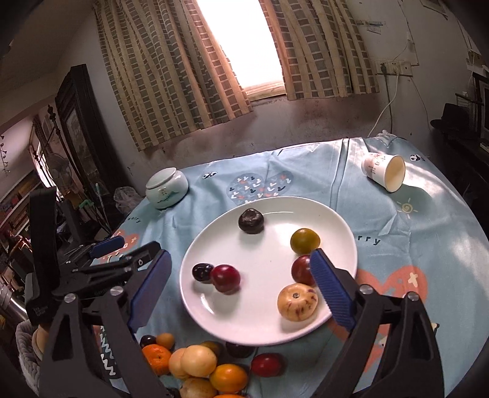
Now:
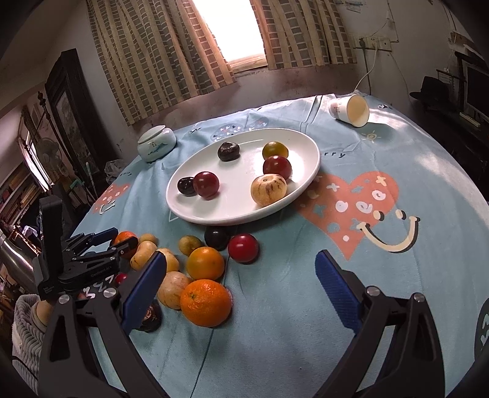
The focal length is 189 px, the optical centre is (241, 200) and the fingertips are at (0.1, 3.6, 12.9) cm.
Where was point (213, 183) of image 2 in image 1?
[233, 279]
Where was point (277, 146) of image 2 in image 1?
[308, 235]
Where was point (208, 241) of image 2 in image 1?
[230, 349]
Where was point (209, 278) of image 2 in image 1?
[232, 393]
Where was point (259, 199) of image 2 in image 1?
[287, 318]
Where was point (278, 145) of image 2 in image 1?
[309, 235]
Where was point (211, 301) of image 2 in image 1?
out of view
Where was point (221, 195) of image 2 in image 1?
[243, 291]
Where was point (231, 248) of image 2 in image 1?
[254, 366]
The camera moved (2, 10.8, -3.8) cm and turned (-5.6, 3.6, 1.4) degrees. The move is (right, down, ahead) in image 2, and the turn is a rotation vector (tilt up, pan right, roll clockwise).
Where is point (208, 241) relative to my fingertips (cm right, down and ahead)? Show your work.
In image 1: (230, 349)
Lens distortion: too large to triangulate
Depth by eye ≈ 21.8 cm
Right of the camera ≈ -4.0 cm
Down from the camera ≈ 4.9 cm
From the fingertips = (right, down, depth) - fingertips = (-4.0, 4.9, 21.8) - (0.1, 3.6, 12.9) = (-4.1, 1.3, 8.9) cm
Between the fingers? no
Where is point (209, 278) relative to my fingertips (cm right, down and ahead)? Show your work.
In image 1: (232, 393)
Lens distortion: too large to triangulate
Depth by eye ≈ 17.4 cm
Right of the camera ≈ -3.3 cm
Down from the camera ≈ 7.8 cm
From the fingertips = (right, down, depth) - fingertips = (-3.3, 7.8, 17.4) - (0.1, 3.6, 12.9) = (-3.4, 4.2, 4.5) cm
Between the fingers? no
